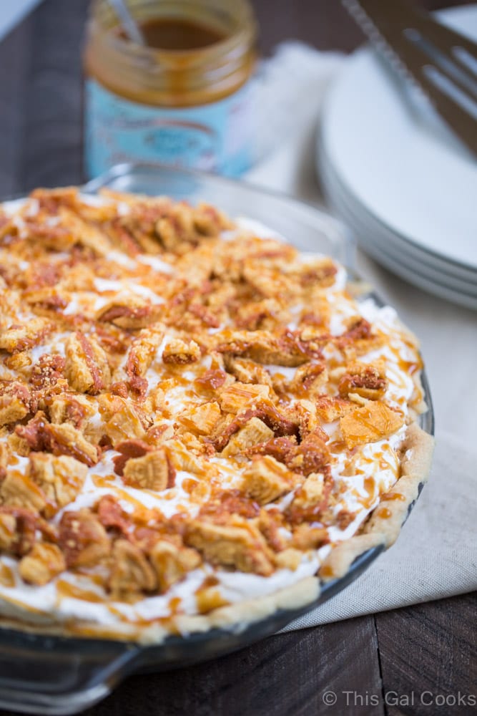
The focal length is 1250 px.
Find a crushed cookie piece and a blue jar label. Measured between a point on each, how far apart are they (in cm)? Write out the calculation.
Crushed cookie piece: pixel (231, 545), depth ≈ 42.3 cm
Blue jar label: pixel (167, 132), depth ≈ 62.8 cm
Offset in the image plane ≈ 17.9 cm
Depth offset = 62.8 - 42.3 = 20.5 cm
Total distance = √(offset in the image plane² + depth offset²) = √(17.9² + 20.5²) = 27.2 cm
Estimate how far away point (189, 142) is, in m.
0.634
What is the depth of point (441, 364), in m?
0.586
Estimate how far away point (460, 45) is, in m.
0.673
